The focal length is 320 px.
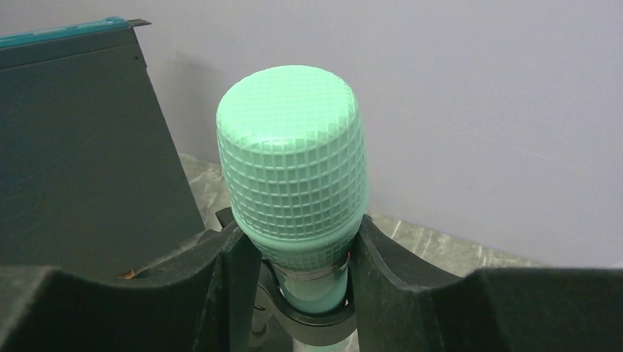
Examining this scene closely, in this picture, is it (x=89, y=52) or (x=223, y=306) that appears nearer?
(x=223, y=306)

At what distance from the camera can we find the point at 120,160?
35.7 cm

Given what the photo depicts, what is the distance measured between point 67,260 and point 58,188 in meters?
0.096

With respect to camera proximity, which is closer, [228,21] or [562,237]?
[228,21]

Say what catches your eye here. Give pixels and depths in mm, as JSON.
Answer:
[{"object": "mint-green microphone", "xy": [292, 161], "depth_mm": 77}]

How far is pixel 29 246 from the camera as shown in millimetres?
334

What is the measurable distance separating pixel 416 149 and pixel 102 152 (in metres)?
0.395

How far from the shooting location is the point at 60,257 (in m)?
0.359

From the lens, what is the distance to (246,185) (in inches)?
3.28

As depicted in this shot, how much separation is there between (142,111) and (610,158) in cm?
56.4

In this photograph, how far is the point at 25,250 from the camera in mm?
333

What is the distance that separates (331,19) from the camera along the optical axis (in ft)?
1.143

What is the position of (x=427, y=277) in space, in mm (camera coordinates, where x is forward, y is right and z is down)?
(71, 25, 23)

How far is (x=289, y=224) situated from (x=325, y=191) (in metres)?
0.014

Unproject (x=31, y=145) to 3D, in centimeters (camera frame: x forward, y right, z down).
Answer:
(29.8, -27.0, -2.7)

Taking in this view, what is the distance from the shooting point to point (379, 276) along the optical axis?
7.5 centimetres

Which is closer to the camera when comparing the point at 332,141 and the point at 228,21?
the point at 332,141

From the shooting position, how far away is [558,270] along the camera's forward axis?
0.034 metres
